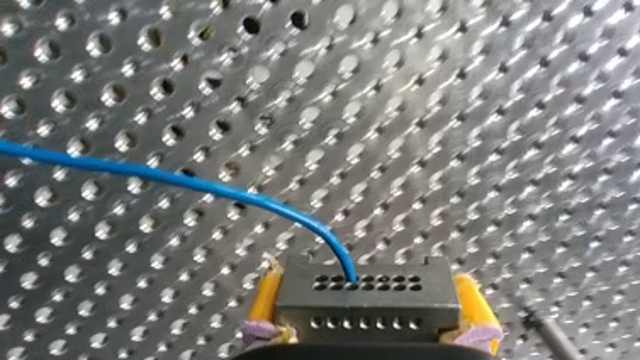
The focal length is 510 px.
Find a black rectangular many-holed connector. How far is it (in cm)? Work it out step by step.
Location: (392, 306)
Endpoints: (277, 300), (457, 300)
Apparent span = 457 − 277 = 180 px
True span ≈ 4.1 cm
Depth = focal length × true span / apparent span = 510 × 4.1 / 180 = 11.6 cm
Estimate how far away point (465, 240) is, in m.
0.275
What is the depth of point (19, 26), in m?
0.200
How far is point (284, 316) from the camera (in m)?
0.117
